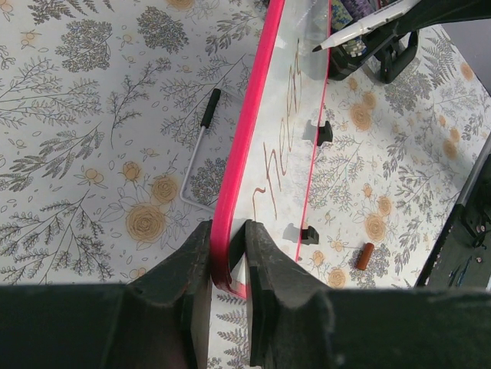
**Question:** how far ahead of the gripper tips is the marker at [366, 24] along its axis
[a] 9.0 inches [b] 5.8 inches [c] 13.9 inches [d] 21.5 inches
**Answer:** b

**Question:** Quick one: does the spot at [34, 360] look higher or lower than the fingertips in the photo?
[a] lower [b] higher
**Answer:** a

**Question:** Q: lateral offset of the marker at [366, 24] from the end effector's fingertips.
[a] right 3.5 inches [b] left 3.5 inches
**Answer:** a

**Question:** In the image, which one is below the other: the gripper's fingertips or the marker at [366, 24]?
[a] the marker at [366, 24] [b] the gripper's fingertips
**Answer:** b

